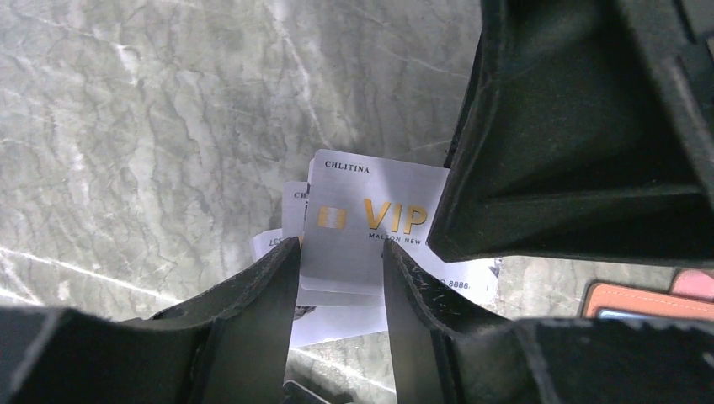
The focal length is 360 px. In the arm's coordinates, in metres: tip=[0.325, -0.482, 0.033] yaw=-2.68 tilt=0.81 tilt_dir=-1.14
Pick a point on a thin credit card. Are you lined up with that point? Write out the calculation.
Thin credit card: at (375, 194)
Going straight down, the gripper lands at: (341, 246)
Offset right in the picture ≈ 0.014 m
Offset up in the picture ≈ 0.022 m
Picture right, in the arm's axes = (cos(yaw), sin(yaw)) = (cos(-2.68), sin(-2.68)) = (-0.895, -0.445)
Picture up, in the arm's axes = (-sin(yaw), cos(yaw)) = (0.445, -0.895)
Move = offset right × picture right + offset up × picture up = 0.014 × (-0.895, -0.445) + 0.022 × (0.445, -0.895) = (-0.003, -0.026) m
Goal = tip + move = (0.325, -0.482) + (-0.003, -0.026) = (0.322, -0.508) m
Length of the move = √((-0.003)² + (-0.026)²) = 0.026 m
Lined up (within 0.02 m)? 0.026 ≥ 0.02, so no
